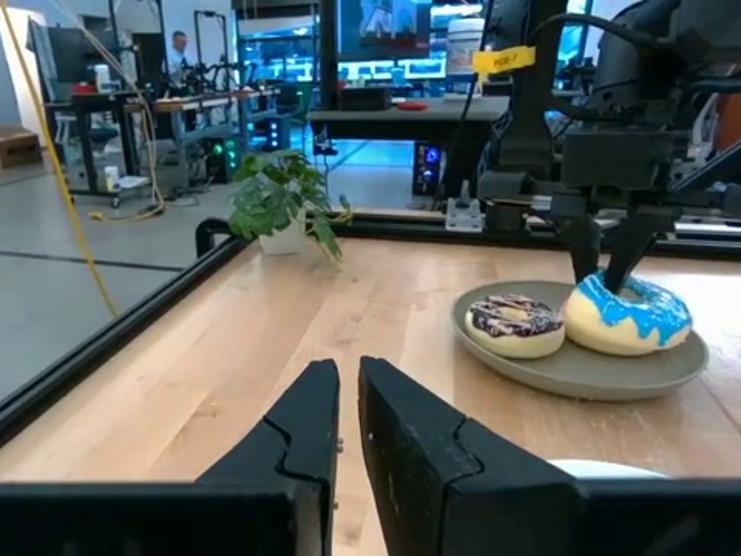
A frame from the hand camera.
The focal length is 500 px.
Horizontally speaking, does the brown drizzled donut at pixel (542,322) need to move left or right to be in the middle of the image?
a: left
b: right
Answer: a
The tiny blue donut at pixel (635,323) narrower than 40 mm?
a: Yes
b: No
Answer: b
